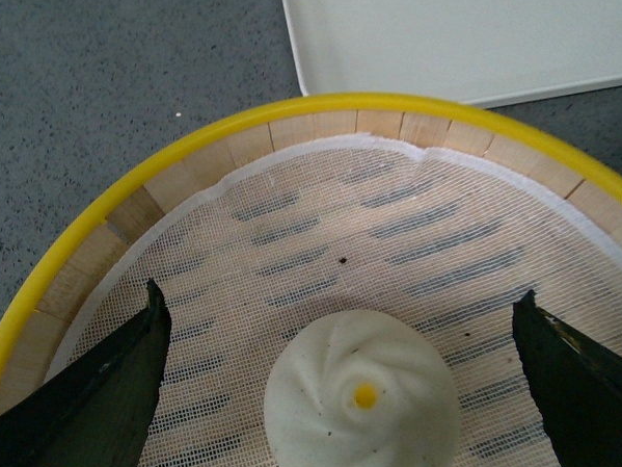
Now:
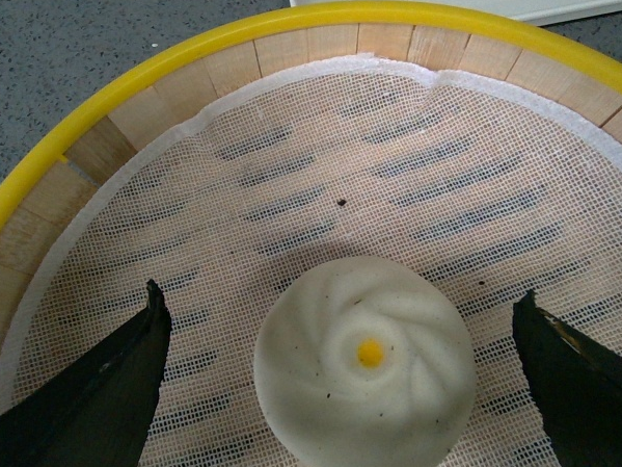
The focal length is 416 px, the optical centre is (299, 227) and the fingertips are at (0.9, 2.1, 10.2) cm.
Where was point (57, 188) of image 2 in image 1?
[97, 246]
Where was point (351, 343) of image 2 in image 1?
[349, 387]
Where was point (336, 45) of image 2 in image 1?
[338, 126]
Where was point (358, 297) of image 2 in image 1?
[355, 346]
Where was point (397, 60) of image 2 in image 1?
[390, 139]
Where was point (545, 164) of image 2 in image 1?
[522, 228]
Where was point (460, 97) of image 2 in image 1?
[446, 169]
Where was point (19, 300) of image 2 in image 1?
[58, 344]
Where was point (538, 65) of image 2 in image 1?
[509, 146]
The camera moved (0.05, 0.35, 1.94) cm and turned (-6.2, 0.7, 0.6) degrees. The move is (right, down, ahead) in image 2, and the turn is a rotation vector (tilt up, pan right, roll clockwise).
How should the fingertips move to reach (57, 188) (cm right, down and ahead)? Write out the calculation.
Match in image 1: (97, 246)
Lens distortion: small
Without the rotation = (97, 246) rotated by (6.2, -0.7, -0.6) degrees = (91, 203)
Parallax in x = 91 - 57 = 34 px
Pixels from centre = 91 - 299 = -208 px
Depth = (focal length × move right - pixels from centre × move ahead) / parallax = (416 × 0.05 - (-208) × 1.94) / 34 = (20.8 - (-403.52)) / 34 = 424.32 / 34 = 12.5 cm
Right of the camera = (x - centre x) × depth / focal length = (57 - 299) × 12.5 / 416 = -7.3 cm
Down from the camera = (y - centre y) × depth / focal length = (188 - 227) × 12.5 / 416 = -1.2 cm
Offset = (right, down, depth) - fingertips = (-7.3, -1.2, 12.5) - (0.9, 2.1, 10.2) = (-8.2, -3.3, 2.3) cm
Between the fingers? no
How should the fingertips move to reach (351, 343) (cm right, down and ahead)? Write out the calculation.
Match in image 1: (349, 387)
Lens distortion: small
Without the rotation = (349, 387) rotated by (6.2, -0.7, -0.6) degrees = (344, 337)
Parallax in x = 344 - 351 = -7 px, too small to triangulate
Depth by eye ≈ 9.5 cm
Right of the camera = (x - centre x) × depth / focal length = (351 - 299) × 9.5 / 416 = 1.2 cm
Down from the camera = (y - centre y) × depth / focal length = (343 - 227) × 9.5 / 416 = 2.6 cm
Offset = (right, down, depth) - fingertips = (1.2, 2.6, 9.5) - (0.9, 2.1, 10.2) = (0.3, 0.5, -0.7) cm
Between the fingers? yes
